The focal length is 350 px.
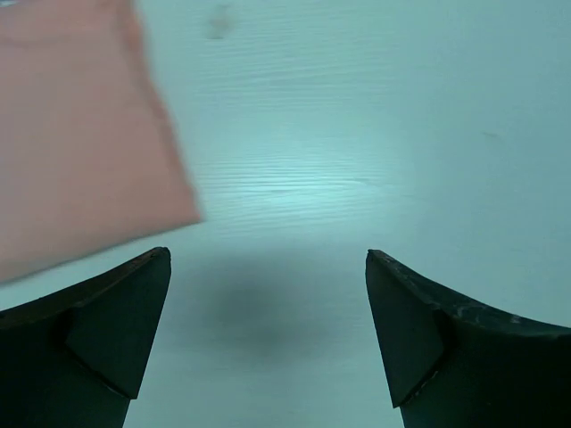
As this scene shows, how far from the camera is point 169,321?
1.001ft

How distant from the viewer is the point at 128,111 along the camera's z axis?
29.2 cm

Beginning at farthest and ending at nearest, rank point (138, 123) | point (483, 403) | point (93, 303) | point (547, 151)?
1. point (547, 151)
2. point (138, 123)
3. point (93, 303)
4. point (483, 403)

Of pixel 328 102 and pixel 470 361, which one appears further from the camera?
pixel 328 102

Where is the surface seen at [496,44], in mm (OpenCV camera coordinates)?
(199, -159, 317)

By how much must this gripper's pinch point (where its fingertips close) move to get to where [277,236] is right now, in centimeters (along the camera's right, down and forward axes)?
(0.5, 0.0, 15.9)

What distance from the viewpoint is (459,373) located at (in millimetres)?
71

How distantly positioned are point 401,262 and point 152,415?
25.8cm

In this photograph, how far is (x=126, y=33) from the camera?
29.7 centimetres

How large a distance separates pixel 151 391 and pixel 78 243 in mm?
143

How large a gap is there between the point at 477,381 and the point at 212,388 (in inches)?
11.24

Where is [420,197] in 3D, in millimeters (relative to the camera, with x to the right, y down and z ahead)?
(127, -18, 313)

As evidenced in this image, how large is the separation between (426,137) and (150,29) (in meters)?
0.264

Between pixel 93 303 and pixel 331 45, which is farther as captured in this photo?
pixel 331 45

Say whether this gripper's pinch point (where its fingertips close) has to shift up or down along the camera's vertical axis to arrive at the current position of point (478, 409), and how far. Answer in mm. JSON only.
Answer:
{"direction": "down", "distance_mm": 21}

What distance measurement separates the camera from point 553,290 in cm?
31.5

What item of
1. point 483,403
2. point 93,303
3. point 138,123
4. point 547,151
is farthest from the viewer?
point 547,151

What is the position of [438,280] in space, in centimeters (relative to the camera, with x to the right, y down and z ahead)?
(14.3, 5.7, 31.2)

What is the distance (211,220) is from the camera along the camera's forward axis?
0.307 m

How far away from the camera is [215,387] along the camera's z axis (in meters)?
0.306

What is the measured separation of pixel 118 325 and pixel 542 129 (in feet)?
1.237

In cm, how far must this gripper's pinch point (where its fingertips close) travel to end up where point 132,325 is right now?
5.8

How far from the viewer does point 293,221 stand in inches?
12.17

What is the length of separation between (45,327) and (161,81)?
0.280m

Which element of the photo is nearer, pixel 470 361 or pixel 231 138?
pixel 470 361

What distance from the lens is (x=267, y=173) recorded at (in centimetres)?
30.9

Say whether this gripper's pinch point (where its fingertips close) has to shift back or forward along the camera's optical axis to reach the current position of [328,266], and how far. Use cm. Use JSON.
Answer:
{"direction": "forward", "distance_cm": 16.0}
